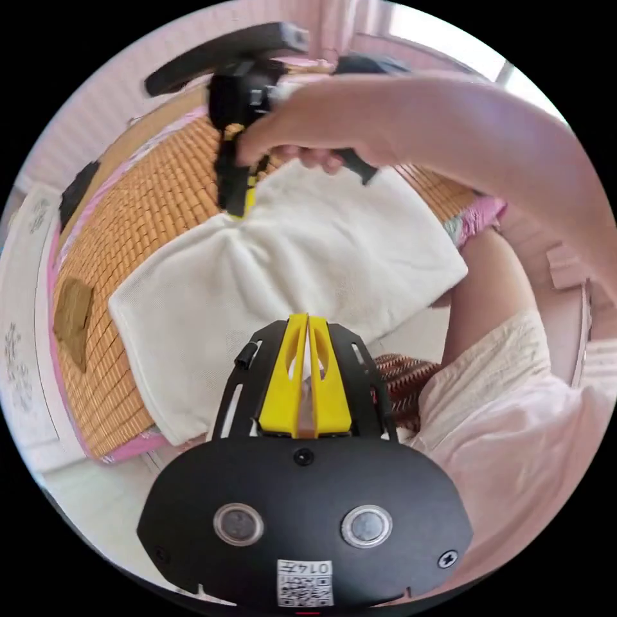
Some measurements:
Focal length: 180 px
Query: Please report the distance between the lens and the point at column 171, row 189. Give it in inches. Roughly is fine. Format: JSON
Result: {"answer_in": 13}
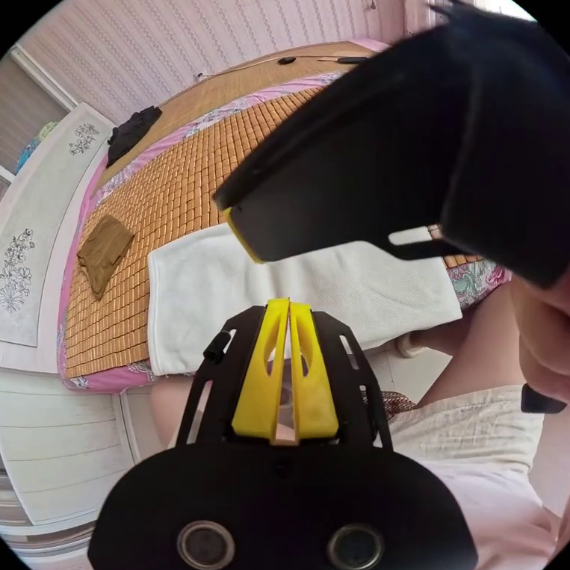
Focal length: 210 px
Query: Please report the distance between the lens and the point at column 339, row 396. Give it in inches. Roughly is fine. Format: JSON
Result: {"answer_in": 3}
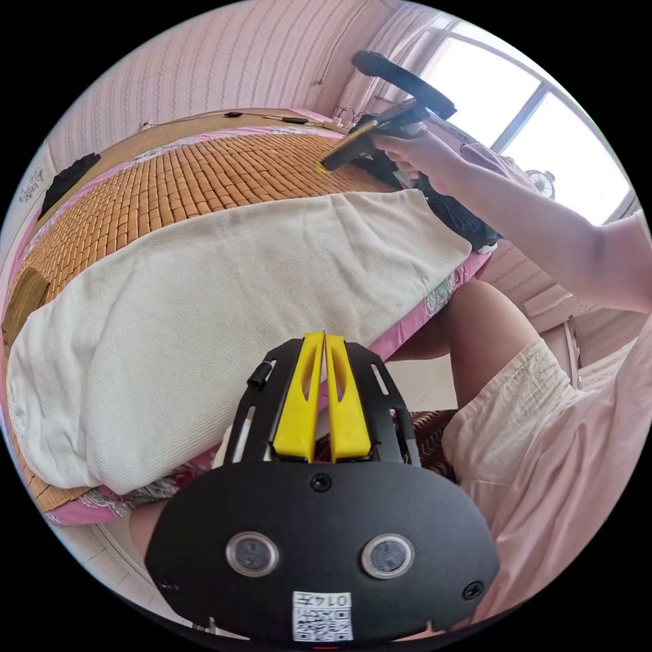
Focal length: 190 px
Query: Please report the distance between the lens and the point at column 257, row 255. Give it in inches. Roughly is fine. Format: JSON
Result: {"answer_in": 10}
